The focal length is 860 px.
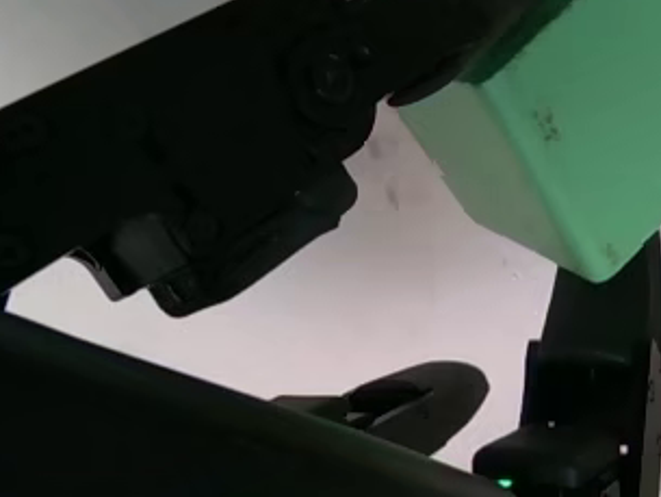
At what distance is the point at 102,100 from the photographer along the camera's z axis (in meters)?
0.08

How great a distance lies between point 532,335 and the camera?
36.6cm

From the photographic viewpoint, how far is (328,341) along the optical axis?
33.4 centimetres

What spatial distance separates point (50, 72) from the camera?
22.6 cm

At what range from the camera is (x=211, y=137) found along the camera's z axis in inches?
3.33

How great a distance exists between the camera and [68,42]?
0.22m

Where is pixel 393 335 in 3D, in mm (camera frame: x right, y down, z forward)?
(26, 35, 341)

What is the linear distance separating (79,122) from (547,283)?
0.29 metres

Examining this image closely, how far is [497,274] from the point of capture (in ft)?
1.08

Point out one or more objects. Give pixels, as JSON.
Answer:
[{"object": "green block", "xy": [586, 118]}]

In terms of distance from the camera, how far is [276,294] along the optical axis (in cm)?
30.7

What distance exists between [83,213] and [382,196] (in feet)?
0.69

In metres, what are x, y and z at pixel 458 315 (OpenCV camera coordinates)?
(0.052, 0.027, 0.343)
